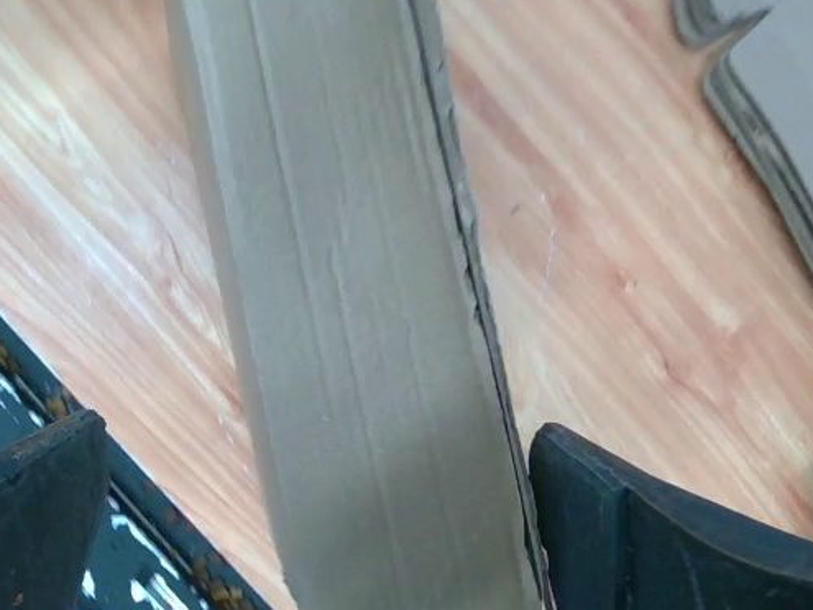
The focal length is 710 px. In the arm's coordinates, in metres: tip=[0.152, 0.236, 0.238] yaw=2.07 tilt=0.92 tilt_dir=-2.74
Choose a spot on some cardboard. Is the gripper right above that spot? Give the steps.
Cardboard: at (306, 32)
Spot straight below the gripper: (308, 420)
Error right in the image: about -0.001 m
Error up in the image: about 0.098 m
Image right, in the arm's axes = (cos(yaw), sin(yaw)) = (cos(2.07), sin(2.07)) = (-0.479, 0.878)
Image up, in the arm's axes = (-sin(yaw), cos(yaw)) = (-0.878, -0.479)
Move = error right * image right + error up * image up = -0.001 * (-0.479, 0.878) + 0.098 * (-0.878, -0.479) = (-0.086, -0.048) m
Target = tip + move = (0.152, 0.236) + (-0.086, -0.048) = (0.066, 0.188) m
Distance to move = sqrt((-0.086)^2 + (-0.048)^2) = 0.098 m
Lined up (within 0.02 m)? 0.098 >= 0.02, so no
